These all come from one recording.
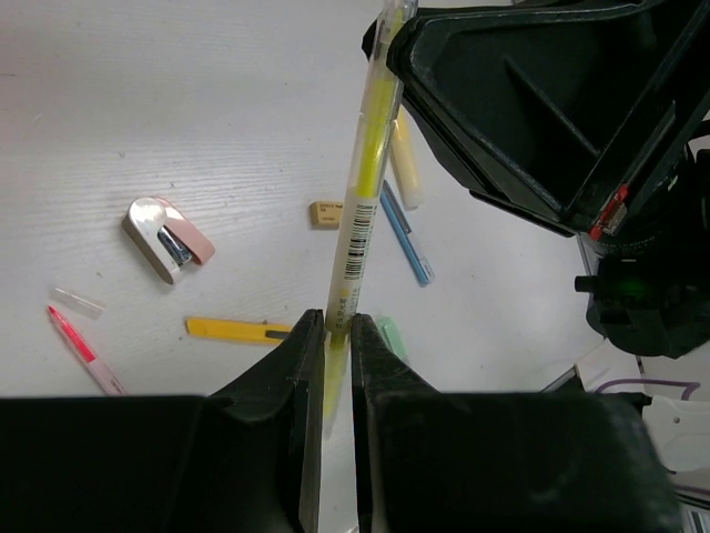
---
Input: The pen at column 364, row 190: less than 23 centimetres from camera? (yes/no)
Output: Yes
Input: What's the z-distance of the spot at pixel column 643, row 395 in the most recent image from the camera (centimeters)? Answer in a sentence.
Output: The spot at pixel column 643, row 395 in the most recent image lies at roughly 47.1 centimetres from the camera.
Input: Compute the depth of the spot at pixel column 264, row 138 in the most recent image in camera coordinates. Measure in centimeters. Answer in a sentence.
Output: The camera is separated from the spot at pixel column 264, row 138 in the most recent image by 40.2 centimetres.
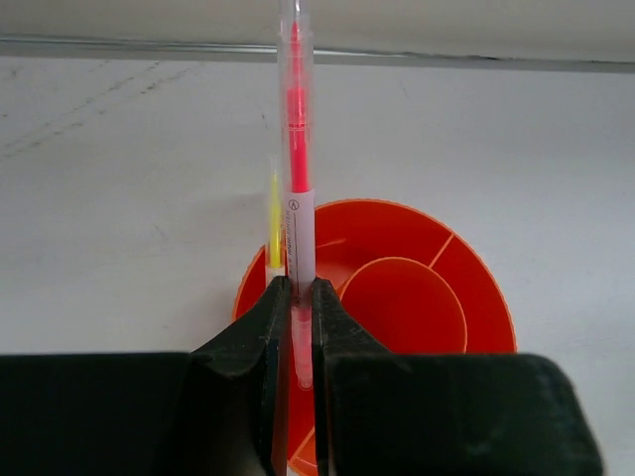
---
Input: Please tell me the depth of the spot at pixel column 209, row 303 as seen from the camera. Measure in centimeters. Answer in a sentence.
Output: The image puts the spot at pixel column 209, row 303 at a depth of 27.0 centimetres.
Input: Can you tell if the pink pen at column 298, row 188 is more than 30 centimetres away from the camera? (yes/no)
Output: No
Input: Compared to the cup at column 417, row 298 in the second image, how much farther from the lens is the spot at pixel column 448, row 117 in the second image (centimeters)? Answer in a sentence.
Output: The spot at pixel column 448, row 117 in the second image is farther from the camera than the cup at column 417, row 298 in the second image by 19.3 centimetres.
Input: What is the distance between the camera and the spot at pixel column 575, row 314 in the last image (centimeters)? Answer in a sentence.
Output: In camera coordinates, the spot at pixel column 575, row 314 in the last image has a depth of 33.2 centimetres.
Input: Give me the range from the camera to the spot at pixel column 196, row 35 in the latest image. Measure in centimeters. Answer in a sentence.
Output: From where the picture was taken, the spot at pixel column 196, row 35 in the latest image is about 35.8 centimetres away.
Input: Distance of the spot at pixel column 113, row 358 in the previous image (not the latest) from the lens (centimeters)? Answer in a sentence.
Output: The distance between the lens and the spot at pixel column 113, row 358 in the previous image (not the latest) is 30.5 centimetres.
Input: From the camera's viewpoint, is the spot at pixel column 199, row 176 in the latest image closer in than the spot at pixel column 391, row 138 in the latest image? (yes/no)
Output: Yes
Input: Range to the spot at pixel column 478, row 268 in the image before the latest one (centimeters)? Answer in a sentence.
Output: The spot at pixel column 478, row 268 in the image before the latest one is at a depth of 55.7 centimetres.
